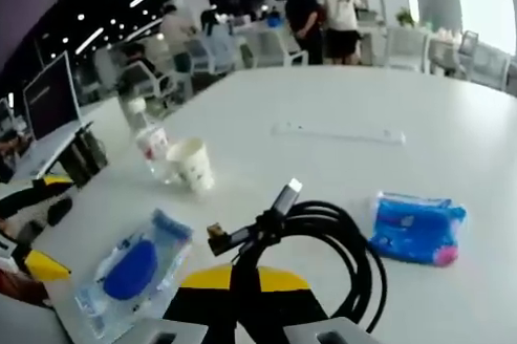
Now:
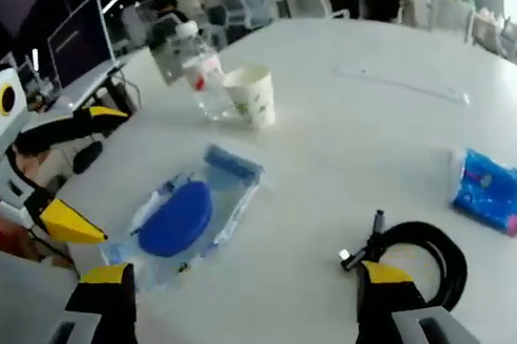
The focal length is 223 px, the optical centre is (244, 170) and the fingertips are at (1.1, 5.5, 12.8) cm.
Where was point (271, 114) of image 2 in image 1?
[208, 180]
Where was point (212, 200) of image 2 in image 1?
[157, 256]
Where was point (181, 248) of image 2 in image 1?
[134, 293]
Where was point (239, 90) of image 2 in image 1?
[178, 163]
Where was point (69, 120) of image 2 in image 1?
[31, 189]
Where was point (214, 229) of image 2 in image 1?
[157, 278]
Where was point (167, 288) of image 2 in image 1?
[124, 323]
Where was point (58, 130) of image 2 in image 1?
[23, 197]
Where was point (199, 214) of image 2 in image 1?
[147, 267]
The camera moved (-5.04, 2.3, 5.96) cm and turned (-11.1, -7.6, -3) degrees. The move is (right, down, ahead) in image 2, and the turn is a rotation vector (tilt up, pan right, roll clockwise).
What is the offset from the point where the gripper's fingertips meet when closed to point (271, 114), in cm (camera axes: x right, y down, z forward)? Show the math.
Match in image 1: (208, 180)
Lens distortion: small
Without the rotation = (208, 180) rotated by (11.1, 7.6, 3) degrees = (238, 136)
Shift in x = 238 − 271 = -33 px
Pixels from centre = 238 − 244 = -6 px
Depth = (focal length × move right − pixels from centre × move ahead) / shift = (223 × (-5.04) − (-6) × 5.96) / (-33) = (-1123.92 − (-35.76)) / (-33) = -1088.16 / (-33) = 33.0 cm
Right of the camera = (x − centre x) × depth / focal length = (271 − 244) × 33.0 / 223 = 4.0 cm
Down from the camera = (y − centre y) × depth / focal length = (114 − 170) × 33.0 / 223 = -8.3 cm
Offset = (right, down, depth) − fingertips = (4.0, -8.3, 33.0) − (1.1, 5.5, 12.8) = (2.9, -13.8, 20.2) cm
Would the fingertips close on that exact spot? no
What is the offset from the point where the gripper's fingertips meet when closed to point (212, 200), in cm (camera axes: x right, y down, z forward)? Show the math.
Match in image 1: (157, 256)
Lens distortion: too large to triangulate
Estimated depth ≈ 24.6 cm
Right of the camera = (x − centre x) × depth / focal length = (212 − 244) × 24.6 / 223 = -3.5 cm
Down from the camera = (y − centre y) × depth / focal length = (200 − 170) × 24.6 / 223 = 3.3 cm
Offset = (right, down, depth) − fingertips = (-3.5, 3.3, 24.6) − (1.1, 5.5, 12.8) = (-4.6, -2.2, 11.8) cm
Would the fingertips close on that exact spot? no
